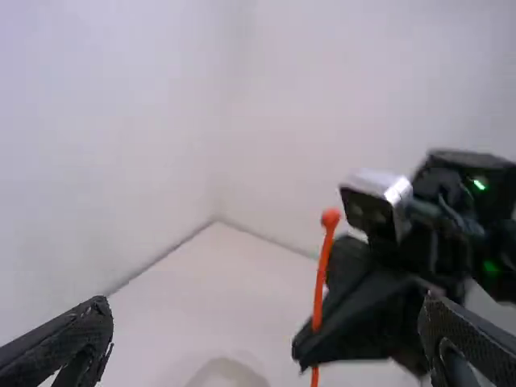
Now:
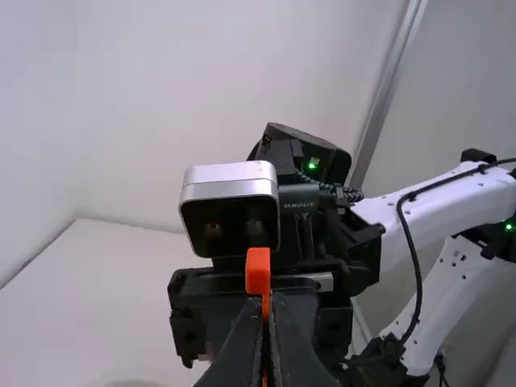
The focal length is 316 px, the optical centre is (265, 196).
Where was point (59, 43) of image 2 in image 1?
[229, 80]
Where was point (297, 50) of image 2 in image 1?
[439, 86]
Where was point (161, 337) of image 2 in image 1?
[266, 336]
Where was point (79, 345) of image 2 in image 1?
[202, 321]
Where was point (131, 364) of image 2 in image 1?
[238, 350]
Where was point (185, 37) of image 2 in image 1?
[329, 74]
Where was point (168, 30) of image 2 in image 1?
[314, 68]
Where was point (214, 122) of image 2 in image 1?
[344, 151]
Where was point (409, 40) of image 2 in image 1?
out of view
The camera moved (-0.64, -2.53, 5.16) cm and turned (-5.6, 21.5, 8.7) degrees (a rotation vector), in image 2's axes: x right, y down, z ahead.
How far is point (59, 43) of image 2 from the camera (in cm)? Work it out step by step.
In image 1: (229, 80)
Lens distortion: small
With the camera's turn undone = (229, 80) rotated by (5.6, -21.5, -8.7) degrees = (68, 42)
Disparity in x = 68 − 59 = 9 px, too small to triangulate
Depth ≈ 70.4 cm
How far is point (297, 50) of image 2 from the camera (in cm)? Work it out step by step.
In image 1: (439, 86)
Lens distortion: small
With the camera's turn undone = (439, 86) rotated by (5.6, -21.5, -8.7) degrees = (291, 50)
Disparity in x = 291 − 297 = -6 px, too small to triangulate
Depth ≈ 80.9 cm
